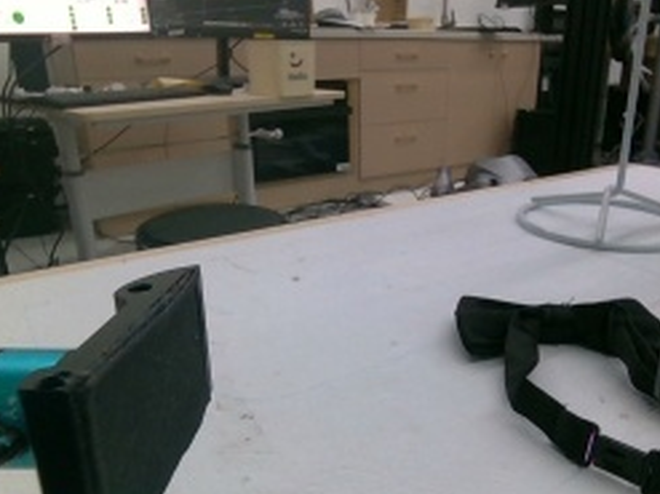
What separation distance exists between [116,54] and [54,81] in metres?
0.27

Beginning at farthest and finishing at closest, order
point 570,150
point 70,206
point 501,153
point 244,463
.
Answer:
point 501,153
point 570,150
point 70,206
point 244,463

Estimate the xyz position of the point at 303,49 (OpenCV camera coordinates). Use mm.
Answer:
(-70, -545, 1636)

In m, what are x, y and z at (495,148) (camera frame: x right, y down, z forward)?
(0.974, -0.577, 3.357)

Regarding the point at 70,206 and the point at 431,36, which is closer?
the point at 70,206

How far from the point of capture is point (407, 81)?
9.773 feet

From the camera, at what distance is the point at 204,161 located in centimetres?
204.7

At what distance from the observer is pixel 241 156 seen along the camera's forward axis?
6.772 ft

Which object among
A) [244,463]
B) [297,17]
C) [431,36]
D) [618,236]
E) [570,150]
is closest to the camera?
[244,463]

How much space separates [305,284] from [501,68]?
3.20 meters

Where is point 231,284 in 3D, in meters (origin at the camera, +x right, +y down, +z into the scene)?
(-0.059, 0.023, 0.359)

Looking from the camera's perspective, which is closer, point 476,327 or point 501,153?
point 476,327

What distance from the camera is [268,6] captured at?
1.95m

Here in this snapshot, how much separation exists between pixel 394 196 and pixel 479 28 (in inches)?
40.88

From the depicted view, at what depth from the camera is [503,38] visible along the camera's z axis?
3.17 metres

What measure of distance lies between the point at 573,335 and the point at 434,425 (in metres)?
0.10

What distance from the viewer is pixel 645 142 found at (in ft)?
10.30

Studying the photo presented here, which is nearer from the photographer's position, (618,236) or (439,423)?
(439,423)

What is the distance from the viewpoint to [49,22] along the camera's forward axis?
154.3cm

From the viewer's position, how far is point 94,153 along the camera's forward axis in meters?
2.33

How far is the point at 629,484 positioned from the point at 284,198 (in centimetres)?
272.5

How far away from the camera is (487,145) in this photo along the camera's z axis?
3324 mm

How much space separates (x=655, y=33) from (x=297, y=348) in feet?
10.88
